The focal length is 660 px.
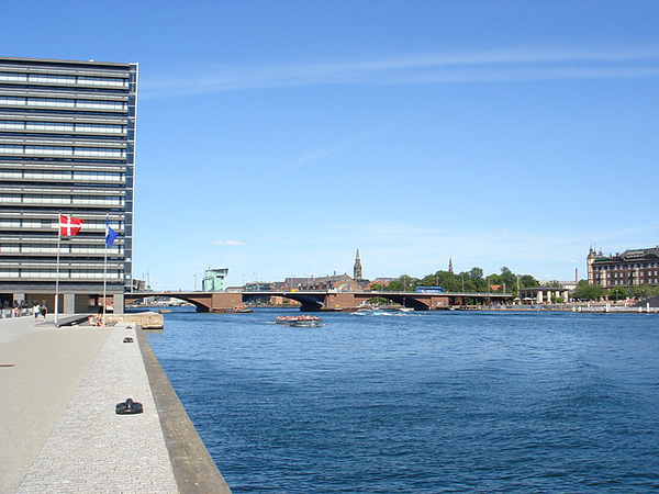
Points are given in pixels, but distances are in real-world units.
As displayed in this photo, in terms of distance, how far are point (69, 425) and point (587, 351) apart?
164ft

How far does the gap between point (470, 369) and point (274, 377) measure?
13.2 meters

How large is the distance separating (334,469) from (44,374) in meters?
14.0

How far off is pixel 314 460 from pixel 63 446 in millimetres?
7782

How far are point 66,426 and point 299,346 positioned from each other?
158ft

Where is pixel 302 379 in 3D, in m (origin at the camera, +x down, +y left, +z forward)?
(7.50, 1.52, 37.53)

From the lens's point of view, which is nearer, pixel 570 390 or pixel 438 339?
pixel 570 390

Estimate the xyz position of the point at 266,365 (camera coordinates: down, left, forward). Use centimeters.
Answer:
(815, 436, 4572)

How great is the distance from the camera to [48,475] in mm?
12211

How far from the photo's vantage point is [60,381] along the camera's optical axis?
977 inches

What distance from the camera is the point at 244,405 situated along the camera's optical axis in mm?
28484

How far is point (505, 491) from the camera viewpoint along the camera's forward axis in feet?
57.1

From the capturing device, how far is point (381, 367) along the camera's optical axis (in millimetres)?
44250

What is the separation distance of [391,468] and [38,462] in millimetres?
9865

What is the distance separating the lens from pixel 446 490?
17359 millimetres

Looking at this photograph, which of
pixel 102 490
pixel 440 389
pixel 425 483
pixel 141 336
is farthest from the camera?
pixel 141 336

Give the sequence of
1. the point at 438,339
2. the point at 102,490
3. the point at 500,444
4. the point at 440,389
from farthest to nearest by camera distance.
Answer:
the point at 438,339
the point at 440,389
the point at 500,444
the point at 102,490

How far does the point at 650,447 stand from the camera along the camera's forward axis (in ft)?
72.5

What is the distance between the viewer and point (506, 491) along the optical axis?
1741 cm

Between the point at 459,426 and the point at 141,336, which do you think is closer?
the point at 459,426

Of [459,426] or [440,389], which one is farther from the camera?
[440,389]

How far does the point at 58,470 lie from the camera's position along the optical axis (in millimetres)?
12594

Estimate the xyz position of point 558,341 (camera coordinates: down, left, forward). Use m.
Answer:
(10.14, -24.45, 70.75)
